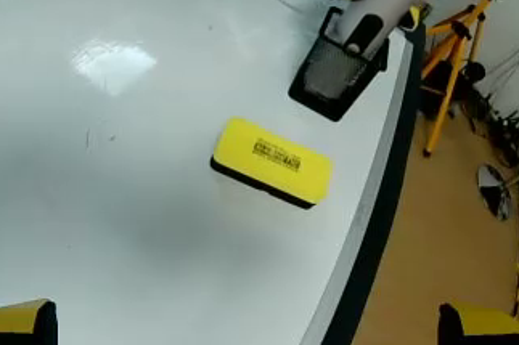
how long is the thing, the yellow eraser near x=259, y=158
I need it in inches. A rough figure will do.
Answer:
4 in
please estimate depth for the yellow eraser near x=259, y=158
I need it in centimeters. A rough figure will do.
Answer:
31 cm
